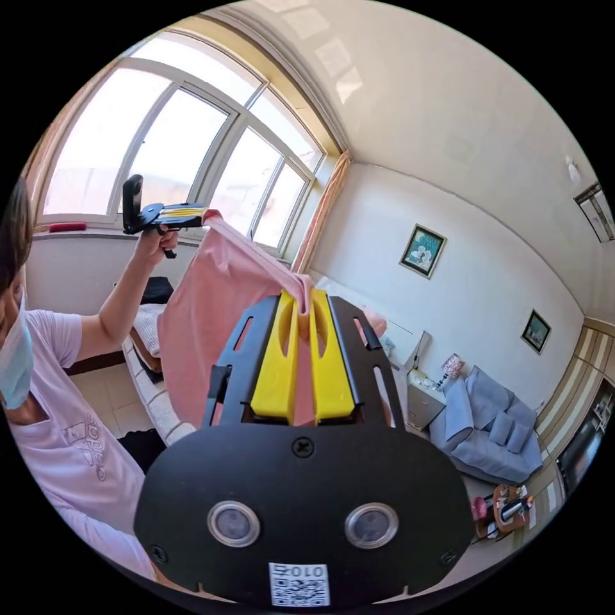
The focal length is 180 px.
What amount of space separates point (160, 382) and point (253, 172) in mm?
2162

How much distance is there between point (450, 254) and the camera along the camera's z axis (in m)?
1.971

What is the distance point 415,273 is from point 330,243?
54.33 inches

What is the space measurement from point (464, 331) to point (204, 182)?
356.3cm

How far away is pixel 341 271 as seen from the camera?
2.735m

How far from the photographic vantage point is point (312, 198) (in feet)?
8.222

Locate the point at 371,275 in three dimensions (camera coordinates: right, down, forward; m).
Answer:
(0.978, -0.557, 2.527)

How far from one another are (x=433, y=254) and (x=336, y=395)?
284.0 centimetres

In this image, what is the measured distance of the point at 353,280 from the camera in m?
2.659

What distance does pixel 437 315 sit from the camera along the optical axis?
2135mm

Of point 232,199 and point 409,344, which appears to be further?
point 409,344

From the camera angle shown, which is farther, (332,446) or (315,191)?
(315,191)

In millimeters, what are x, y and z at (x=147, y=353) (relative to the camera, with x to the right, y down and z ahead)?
(-771, 200, 659)

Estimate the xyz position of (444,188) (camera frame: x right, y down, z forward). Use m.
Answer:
(2.040, -1.826, 1.783)

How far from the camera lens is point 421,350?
7.232ft

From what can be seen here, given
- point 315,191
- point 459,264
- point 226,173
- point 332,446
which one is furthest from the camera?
point 315,191

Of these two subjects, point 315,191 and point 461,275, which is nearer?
point 461,275

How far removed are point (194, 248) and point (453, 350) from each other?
3385 mm

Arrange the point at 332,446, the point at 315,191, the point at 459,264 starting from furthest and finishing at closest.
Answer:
the point at 315,191
the point at 459,264
the point at 332,446

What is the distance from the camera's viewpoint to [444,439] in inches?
52.43

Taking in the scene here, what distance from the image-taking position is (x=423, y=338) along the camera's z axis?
86.73 inches

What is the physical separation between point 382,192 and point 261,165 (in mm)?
1815

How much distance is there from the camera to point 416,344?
87.81 inches
